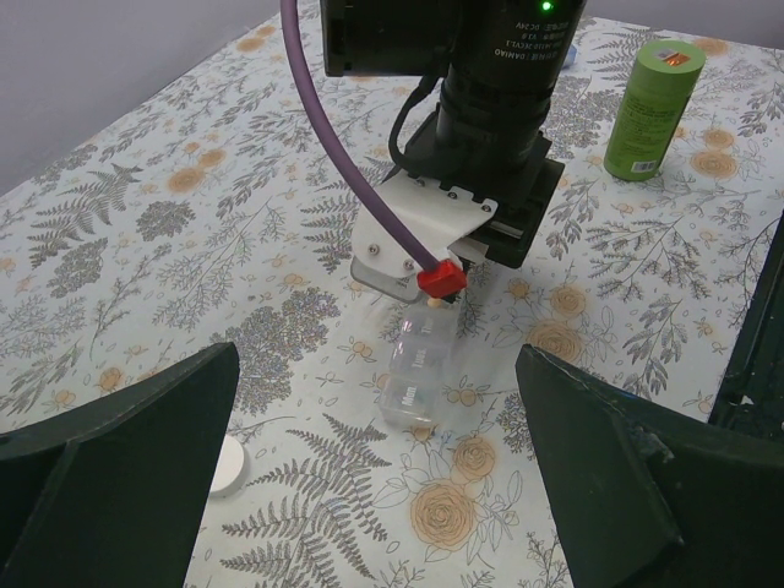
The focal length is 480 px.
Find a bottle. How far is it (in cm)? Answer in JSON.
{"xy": [668, 66], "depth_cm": 36.5}
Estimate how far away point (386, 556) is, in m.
0.284
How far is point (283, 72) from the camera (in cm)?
62.8
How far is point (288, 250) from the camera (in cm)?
44.0
